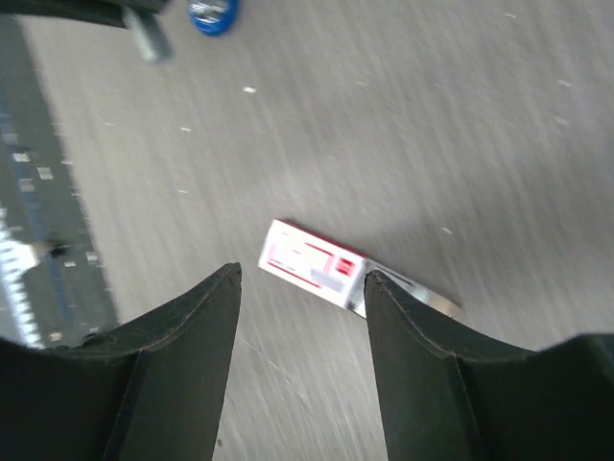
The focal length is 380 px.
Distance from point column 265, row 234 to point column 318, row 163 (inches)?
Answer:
2.6
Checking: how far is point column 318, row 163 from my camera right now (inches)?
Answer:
10.6
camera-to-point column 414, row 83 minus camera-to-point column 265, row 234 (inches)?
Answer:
-1.7
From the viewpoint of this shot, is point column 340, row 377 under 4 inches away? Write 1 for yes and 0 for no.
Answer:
0
